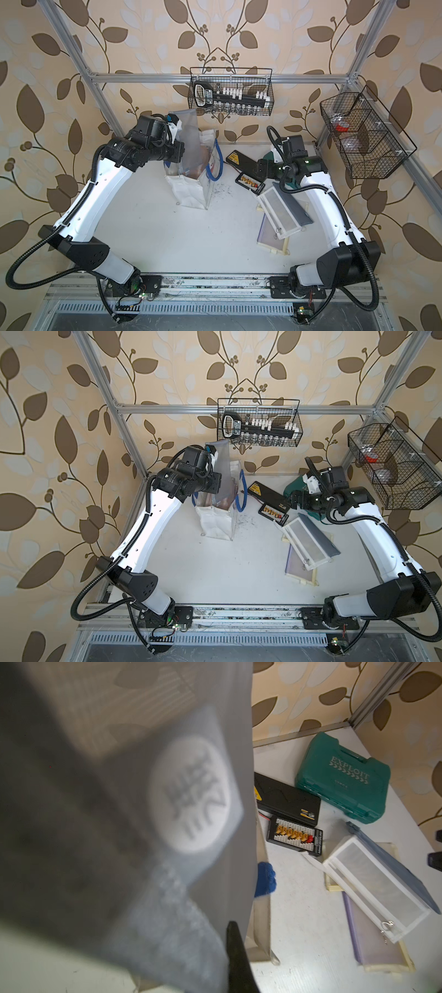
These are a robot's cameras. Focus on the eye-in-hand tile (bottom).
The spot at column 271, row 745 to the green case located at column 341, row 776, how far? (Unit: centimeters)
21.8 cm
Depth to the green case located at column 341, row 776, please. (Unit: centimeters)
49.9 cm
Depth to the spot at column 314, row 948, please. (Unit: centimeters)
40.7 cm
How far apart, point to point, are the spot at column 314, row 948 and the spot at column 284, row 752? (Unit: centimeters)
50.1 cm
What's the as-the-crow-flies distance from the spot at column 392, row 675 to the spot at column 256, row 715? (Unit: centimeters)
43.1 cm
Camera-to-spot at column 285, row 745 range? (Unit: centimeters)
58.3 cm
